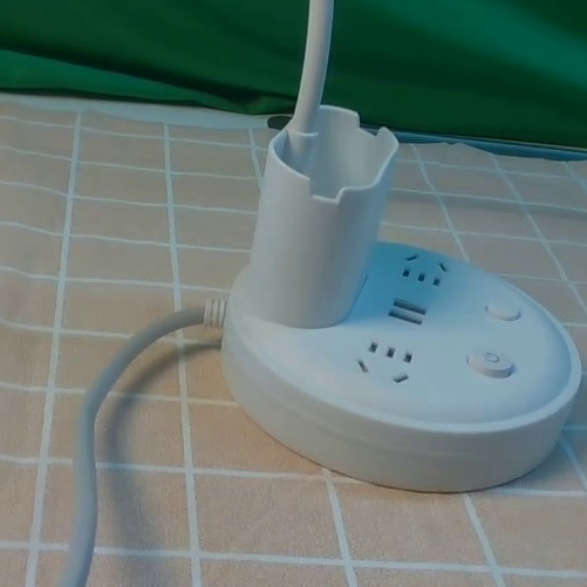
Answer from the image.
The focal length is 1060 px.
Q1. Width of the pen-holder cup please. [inches] Reply in plain English.
A1. In reality, the pen-holder cup is 1.6 inches wide.

Q2. The length of the pen-holder cup is what (inches)? Reply in plain English.
A2. Measured end to end, the pen-holder cup is approximately 3.0 inches.

Q3. What's the distance to the pen-holder cup from the camera position (inches)? Reply in plain English.
A3. The pen-holder cup is at a depth of 13.5 inches.

Q4. Please report the distance between the lens and the round power button. [inches] Reply in plain English.
A4. From the lens, the round power button is about 14.4 inches away.

